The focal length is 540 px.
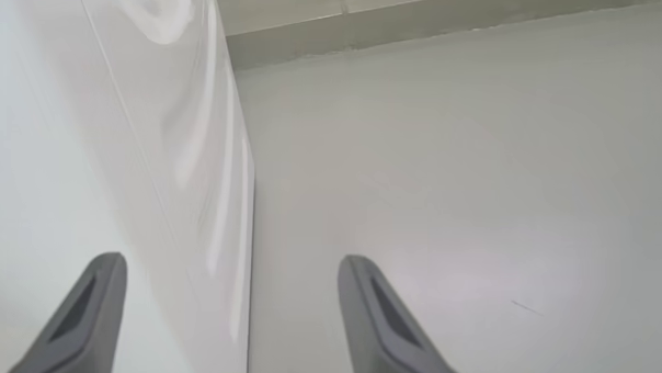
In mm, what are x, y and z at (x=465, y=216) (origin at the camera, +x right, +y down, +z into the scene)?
(152, 36, 675)

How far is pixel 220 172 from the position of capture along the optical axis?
49.9cm

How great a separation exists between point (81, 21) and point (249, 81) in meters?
0.749

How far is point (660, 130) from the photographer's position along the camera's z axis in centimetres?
75.8

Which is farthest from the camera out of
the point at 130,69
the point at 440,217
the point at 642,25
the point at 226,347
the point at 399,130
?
the point at 642,25

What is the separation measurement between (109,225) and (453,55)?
32.04 inches

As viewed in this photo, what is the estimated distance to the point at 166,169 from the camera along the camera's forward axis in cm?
32.4

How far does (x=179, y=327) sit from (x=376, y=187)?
445 mm

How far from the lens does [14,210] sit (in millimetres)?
239

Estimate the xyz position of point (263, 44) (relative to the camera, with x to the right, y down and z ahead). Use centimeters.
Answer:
(-12.2, -25.7, 97.1)

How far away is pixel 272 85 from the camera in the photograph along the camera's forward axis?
37.32 inches

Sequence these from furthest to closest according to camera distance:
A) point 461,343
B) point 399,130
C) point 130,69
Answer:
point 399,130 > point 461,343 > point 130,69

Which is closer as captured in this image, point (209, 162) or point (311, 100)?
point (209, 162)

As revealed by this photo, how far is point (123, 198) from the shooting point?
251mm

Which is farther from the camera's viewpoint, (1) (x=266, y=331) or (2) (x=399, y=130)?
(2) (x=399, y=130)

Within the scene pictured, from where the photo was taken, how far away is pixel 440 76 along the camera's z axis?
3.004 ft

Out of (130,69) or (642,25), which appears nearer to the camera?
(130,69)

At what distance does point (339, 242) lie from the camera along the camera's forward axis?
659 mm

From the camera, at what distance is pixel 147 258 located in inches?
10.96

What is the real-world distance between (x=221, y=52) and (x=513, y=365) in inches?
16.32

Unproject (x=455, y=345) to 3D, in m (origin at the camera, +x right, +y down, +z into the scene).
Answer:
(0.114, 0.150, 0.544)

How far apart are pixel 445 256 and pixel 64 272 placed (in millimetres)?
449

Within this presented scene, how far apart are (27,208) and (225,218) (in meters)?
0.263
